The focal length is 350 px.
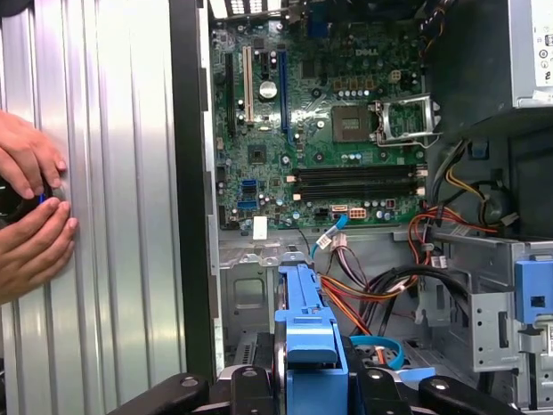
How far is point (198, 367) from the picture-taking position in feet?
0.827

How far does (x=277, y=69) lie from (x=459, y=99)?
0.198m

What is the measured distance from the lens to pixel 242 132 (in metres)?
0.407

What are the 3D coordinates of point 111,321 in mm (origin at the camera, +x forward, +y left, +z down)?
(427, 201, 140)

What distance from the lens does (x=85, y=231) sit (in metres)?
0.427

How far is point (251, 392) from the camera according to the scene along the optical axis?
9.7cm

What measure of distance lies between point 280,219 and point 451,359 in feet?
0.780

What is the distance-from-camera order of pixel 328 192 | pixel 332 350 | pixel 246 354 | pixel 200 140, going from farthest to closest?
pixel 328 192 → pixel 246 354 → pixel 200 140 → pixel 332 350

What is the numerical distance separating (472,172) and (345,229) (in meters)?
0.169

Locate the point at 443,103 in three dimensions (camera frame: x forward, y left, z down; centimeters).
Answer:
(37.8, -18.1, -11.2)

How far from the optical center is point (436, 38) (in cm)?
38.5

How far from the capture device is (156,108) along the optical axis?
42.8cm

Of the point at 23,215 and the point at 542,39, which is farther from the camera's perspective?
the point at 23,215

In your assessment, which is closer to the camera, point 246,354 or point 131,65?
point 246,354

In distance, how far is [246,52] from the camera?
0.404 metres

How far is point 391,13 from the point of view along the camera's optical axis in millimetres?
354

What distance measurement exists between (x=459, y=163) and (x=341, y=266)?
192mm

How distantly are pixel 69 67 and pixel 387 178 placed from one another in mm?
403

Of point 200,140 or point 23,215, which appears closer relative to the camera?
point 200,140

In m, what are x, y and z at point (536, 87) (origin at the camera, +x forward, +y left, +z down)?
(0.271, -0.203, -0.093)

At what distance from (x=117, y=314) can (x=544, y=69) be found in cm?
49.5

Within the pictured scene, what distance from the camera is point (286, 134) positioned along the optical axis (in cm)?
41.1

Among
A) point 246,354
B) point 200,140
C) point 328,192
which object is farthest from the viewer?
point 328,192
